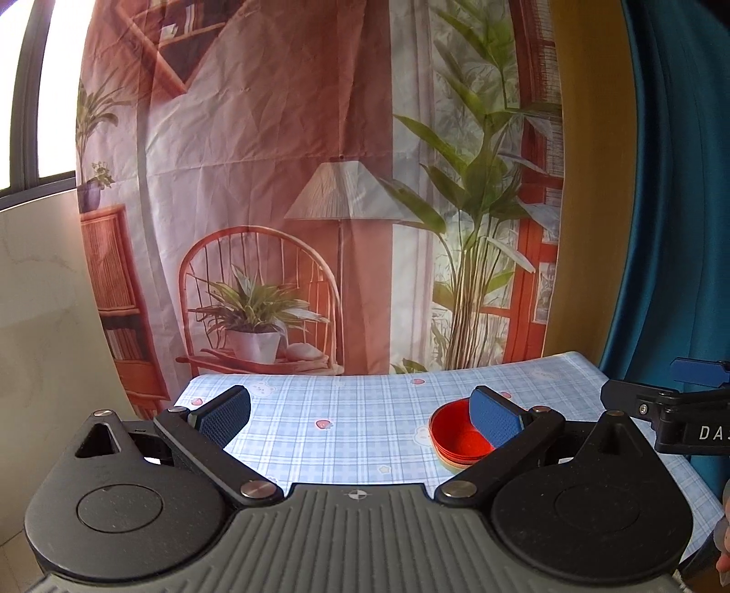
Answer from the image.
- pixel column 512, row 253 depth estimate (centimeters): 63
- pixel column 514, row 174 distance to camera (centimeters): 57
- dist pixel column 512, row 253 to pixel column 554, row 117 (centimeters): 30
- lens-to-pixel column 495, row 152 distance (centimeters): 56
- range pixel column 161, row 365 to pixel column 514, row 174 (centimeters): 92
- pixel column 528, row 326 / pixel column 495, row 152 distance (centimeters): 37
- pixel column 121, row 455 camera depth (centimeters): 6
